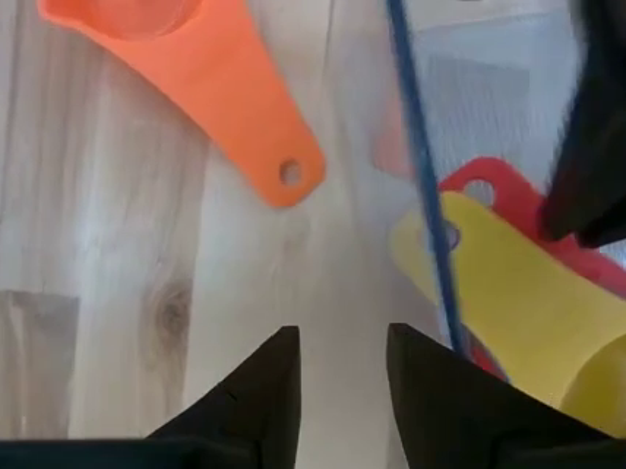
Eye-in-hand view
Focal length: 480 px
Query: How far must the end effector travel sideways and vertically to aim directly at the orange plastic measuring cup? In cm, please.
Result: It needs 5 centimeters to the left and 7 centimeters up.
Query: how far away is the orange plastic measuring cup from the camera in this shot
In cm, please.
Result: The depth is 16 centimeters.
